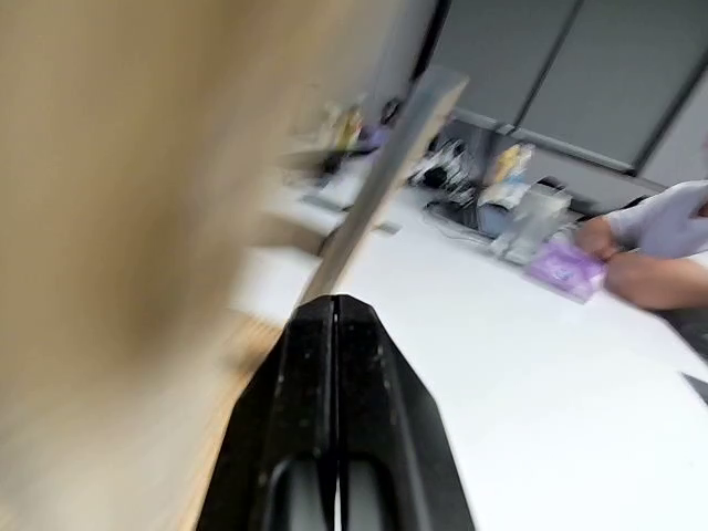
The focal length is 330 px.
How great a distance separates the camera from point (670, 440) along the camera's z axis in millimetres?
358

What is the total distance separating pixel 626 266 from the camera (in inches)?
27.80

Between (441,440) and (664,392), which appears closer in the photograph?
(441,440)

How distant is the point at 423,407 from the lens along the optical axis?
0.202 feet

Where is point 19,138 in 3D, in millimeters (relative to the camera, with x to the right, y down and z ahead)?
(-61, -27, 61)

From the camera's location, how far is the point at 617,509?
27.0cm

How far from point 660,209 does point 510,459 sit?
0.854 m

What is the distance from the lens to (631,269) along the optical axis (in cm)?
69.7

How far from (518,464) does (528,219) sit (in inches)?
20.51

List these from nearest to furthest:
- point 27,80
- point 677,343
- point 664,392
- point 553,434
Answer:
1. point 27,80
2. point 553,434
3. point 664,392
4. point 677,343

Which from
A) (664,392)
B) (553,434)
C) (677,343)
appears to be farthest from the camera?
(677,343)

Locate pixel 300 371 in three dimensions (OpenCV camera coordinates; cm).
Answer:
(-0.9, 1.7, 6.4)

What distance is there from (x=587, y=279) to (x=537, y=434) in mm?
454

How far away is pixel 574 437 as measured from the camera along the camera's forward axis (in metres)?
0.329

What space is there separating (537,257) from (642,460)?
0.428 meters

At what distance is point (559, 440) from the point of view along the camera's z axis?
1.049 ft

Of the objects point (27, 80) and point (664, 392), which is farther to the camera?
point (664, 392)

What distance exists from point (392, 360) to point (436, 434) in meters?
0.015

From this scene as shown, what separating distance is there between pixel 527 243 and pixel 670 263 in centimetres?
28.2

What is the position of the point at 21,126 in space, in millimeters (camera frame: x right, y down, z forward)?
(-60, -29, 60)

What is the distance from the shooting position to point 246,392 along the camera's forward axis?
66mm

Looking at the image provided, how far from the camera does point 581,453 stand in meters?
0.313

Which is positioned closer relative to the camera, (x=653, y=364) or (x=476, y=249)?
(x=653, y=364)
